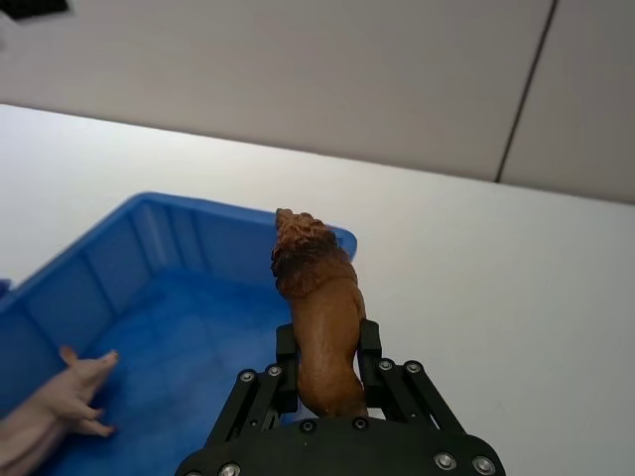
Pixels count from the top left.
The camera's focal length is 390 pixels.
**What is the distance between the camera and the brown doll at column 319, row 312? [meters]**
Roughly 0.16 m.

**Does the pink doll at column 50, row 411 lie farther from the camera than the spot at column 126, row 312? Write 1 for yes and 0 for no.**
0

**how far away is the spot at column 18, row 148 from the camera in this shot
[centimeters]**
It's 53 cm away.

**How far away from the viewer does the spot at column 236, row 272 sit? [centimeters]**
Around 32 cm.

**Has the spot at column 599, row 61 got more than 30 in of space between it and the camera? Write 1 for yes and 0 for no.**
0

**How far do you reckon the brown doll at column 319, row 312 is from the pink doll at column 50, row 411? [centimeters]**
Estimated: 17 cm.

